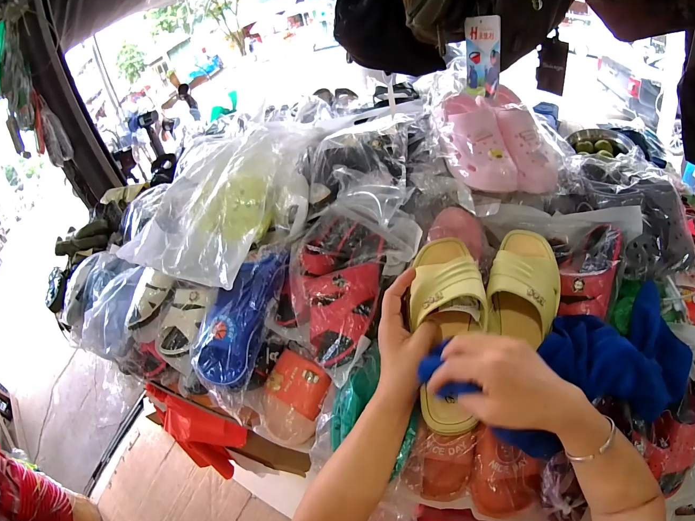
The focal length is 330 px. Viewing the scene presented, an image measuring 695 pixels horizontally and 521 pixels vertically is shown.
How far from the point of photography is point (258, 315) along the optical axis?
1.544ft

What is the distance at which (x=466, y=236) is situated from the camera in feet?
1.578

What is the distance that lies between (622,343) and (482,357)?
0.625 ft

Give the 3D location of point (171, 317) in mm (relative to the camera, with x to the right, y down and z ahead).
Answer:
(-317, 96, 518)

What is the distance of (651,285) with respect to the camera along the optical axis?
311 millimetres

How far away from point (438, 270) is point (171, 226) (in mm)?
533

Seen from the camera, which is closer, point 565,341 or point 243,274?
point 565,341

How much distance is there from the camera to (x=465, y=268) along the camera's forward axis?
37.4 centimetres

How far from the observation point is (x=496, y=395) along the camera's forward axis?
0.228 meters

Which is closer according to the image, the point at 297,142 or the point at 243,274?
the point at 243,274

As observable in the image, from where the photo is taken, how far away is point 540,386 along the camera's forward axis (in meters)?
0.215

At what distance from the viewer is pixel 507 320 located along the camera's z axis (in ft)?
1.230

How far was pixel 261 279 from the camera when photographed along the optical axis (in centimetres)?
48.4

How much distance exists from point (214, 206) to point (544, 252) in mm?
562

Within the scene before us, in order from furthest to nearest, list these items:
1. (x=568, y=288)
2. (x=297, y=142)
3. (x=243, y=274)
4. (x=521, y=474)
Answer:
1. (x=297, y=142)
2. (x=243, y=274)
3. (x=568, y=288)
4. (x=521, y=474)

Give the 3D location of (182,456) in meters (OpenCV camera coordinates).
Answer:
(-0.770, 0.847, 1.131)

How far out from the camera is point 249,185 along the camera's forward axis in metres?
0.604

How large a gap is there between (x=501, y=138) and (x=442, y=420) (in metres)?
0.448

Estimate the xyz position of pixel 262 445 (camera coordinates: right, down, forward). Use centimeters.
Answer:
(-23.5, 47.1, 73.1)

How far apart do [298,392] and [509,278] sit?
31.4cm

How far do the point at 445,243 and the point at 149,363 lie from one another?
592 millimetres

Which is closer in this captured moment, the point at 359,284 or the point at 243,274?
the point at 359,284

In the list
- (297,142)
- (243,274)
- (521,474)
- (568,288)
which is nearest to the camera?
(521,474)
